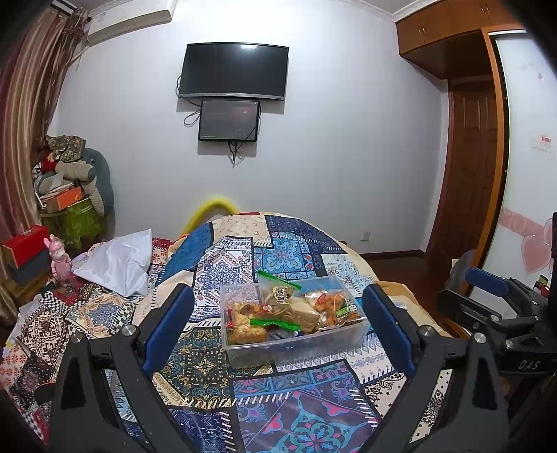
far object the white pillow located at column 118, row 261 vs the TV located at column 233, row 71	TV
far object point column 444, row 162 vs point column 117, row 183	point column 444, row 162
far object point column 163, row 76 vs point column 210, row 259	point column 163, row 76
